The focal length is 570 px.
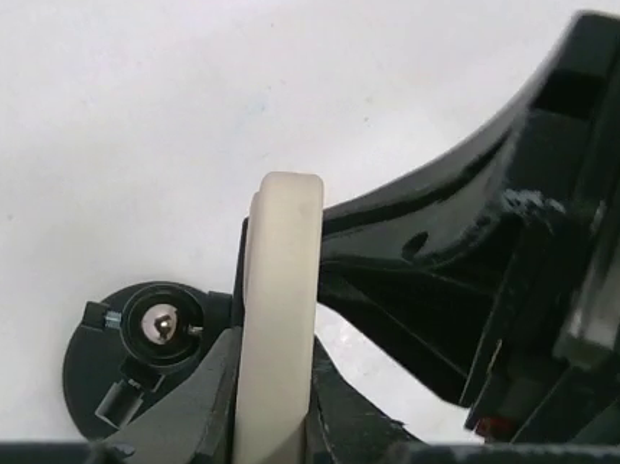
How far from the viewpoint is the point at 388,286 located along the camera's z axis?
0.165 metres

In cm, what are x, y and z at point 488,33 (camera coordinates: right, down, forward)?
(13.6, -15.1, 45.6)

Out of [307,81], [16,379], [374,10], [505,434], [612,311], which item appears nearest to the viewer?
[612,311]

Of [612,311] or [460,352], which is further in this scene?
[460,352]

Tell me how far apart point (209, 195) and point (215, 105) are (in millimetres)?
65

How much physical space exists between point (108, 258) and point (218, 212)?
0.246 feet

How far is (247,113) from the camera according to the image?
0.393m

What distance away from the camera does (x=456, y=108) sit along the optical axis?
1.407ft

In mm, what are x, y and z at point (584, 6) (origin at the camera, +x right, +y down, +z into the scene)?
(221, -181, 484)

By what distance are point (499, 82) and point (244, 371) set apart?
403mm

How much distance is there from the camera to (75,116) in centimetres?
36.7

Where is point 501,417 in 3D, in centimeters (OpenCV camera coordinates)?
(5.2, 5.0, 15.3)

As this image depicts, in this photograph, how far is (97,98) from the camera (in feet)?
1.225

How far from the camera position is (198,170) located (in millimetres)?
373

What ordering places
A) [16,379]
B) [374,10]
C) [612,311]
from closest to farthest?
1. [612,311]
2. [16,379]
3. [374,10]

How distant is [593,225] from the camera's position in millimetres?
101

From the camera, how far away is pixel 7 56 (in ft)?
1.211

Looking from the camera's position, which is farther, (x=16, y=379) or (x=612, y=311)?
(x=16, y=379)

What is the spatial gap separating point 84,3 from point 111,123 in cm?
9.2

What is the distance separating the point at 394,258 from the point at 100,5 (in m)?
0.334

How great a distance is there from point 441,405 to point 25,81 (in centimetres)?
34.3

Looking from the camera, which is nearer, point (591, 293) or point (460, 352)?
point (591, 293)

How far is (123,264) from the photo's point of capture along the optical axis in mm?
344
